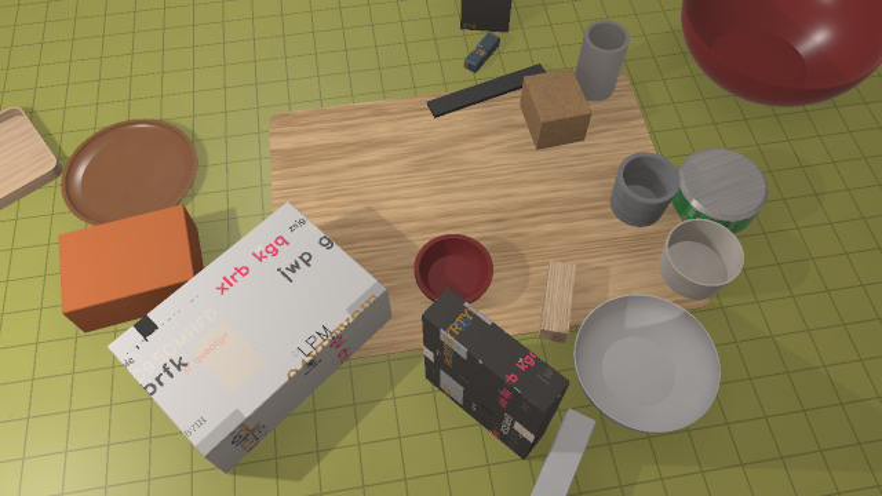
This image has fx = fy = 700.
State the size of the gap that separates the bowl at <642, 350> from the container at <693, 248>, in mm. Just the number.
25
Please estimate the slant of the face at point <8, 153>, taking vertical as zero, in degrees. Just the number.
90
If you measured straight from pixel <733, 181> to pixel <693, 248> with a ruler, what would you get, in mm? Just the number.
75
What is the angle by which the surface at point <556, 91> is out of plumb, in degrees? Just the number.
90
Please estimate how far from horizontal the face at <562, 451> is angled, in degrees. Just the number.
0
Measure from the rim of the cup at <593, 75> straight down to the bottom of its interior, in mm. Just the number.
69
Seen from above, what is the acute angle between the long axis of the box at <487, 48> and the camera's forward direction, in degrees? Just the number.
34
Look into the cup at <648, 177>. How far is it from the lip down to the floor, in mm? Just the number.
45
